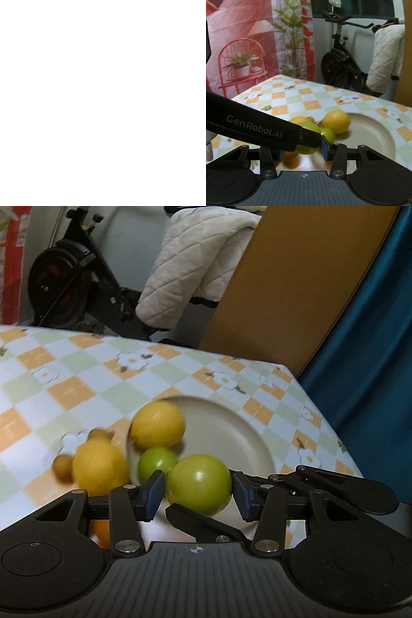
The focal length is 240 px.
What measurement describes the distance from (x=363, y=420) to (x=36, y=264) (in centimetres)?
157.8

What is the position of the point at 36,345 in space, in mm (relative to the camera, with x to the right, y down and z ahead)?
(-299, -122, 330)

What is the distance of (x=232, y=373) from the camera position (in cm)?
49.9

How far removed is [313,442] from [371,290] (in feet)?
1.495

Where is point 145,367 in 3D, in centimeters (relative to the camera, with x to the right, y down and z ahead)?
(-10.5, -7.9, 40.0)

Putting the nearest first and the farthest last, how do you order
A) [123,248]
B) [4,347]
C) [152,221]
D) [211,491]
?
[211,491], [4,347], [152,221], [123,248]

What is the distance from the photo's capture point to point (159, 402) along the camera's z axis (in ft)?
0.877

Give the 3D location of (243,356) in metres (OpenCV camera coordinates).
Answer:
(0.112, -0.168, 0.699)

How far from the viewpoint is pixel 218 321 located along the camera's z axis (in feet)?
2.125

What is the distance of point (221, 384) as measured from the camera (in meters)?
0.450

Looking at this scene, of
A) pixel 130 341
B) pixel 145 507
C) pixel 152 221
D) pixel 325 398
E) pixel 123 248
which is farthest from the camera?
pixel 123 248

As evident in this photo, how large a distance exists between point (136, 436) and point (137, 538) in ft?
0.638

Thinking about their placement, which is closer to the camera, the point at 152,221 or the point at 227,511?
the point at 227,511

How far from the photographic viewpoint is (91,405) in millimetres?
295

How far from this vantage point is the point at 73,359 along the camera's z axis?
34.3cm

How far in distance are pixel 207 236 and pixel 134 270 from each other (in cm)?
71.6

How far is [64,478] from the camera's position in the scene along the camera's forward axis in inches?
7.96

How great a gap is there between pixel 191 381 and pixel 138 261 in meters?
1.090

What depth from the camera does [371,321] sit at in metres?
0.495

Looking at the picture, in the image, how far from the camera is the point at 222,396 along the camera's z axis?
0.425 meters

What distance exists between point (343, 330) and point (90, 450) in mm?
659

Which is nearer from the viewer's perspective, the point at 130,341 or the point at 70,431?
the point at 70,431

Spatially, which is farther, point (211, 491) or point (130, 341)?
point (130, 341)
